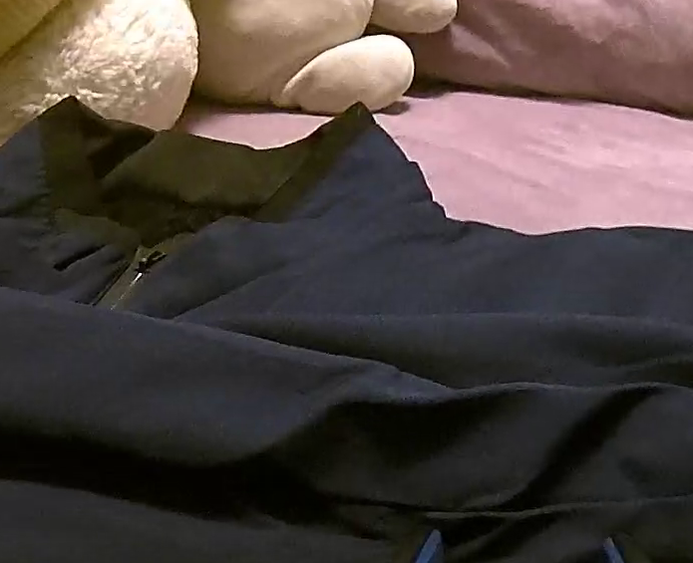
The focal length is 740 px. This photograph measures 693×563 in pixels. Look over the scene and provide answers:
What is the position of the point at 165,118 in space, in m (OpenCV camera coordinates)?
(-0.105, -0.093, 0.407)

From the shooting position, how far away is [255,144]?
44.5 centimetres

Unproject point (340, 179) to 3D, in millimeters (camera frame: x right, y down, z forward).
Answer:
(-3, -41, 296)

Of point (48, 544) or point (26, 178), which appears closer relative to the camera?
point (48, 544)

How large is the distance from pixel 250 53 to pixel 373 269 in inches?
11.41

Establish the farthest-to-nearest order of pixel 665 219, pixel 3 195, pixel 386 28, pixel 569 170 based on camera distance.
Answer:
pixel 386 28 > pixel 569 170 > pixel 665 219 > pixel 3 195

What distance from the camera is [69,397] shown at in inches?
5.68

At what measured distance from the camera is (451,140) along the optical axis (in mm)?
452

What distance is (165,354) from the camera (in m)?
0.15

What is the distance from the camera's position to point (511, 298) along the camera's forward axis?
22.4 cm

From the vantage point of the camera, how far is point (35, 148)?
0.980ft

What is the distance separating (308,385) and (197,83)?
39.1 cm

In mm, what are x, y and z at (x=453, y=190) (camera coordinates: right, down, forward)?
(54, -47, 379)

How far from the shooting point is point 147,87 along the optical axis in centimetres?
38.5

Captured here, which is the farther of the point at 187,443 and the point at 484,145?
the point at 484,145

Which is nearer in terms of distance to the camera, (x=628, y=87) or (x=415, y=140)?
(x=415, y=140)

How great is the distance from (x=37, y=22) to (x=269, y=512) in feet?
1.01

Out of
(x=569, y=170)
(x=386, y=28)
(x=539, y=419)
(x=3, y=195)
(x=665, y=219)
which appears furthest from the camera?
(x=386, y=28)

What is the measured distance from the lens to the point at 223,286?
9.41 inches

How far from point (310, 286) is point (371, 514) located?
103 millimetres

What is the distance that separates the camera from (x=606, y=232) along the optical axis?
250 mm

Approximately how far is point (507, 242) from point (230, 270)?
0.10 meters

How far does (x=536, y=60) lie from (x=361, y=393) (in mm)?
465
